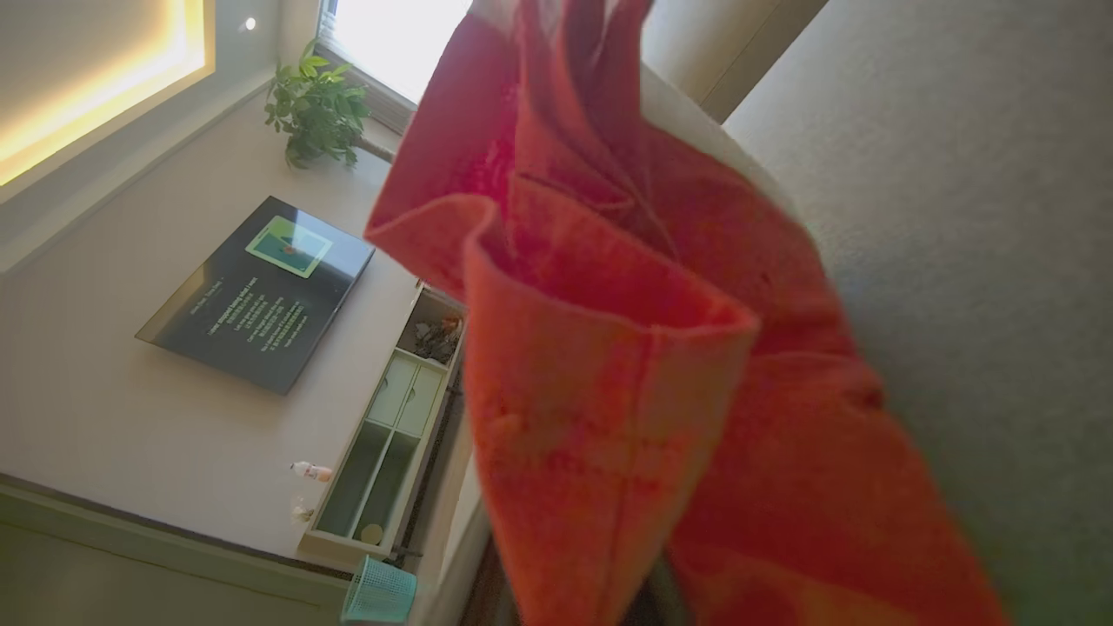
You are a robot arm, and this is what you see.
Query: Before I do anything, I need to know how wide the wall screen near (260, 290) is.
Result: 75.4 cm
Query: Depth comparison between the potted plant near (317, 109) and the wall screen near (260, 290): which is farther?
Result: the potted plant
